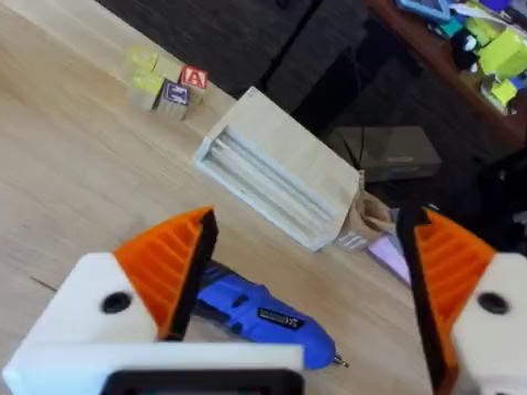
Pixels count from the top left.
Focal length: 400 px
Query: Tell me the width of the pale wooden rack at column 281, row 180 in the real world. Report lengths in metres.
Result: 0.125 m
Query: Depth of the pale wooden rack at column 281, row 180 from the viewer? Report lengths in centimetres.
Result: 47.5 cm
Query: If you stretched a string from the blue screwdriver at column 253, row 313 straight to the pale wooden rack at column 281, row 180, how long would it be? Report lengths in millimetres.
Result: 164 mm
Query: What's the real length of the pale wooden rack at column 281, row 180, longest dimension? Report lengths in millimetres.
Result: 188 mm
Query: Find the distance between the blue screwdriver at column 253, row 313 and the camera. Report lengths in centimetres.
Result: 37.3 cm
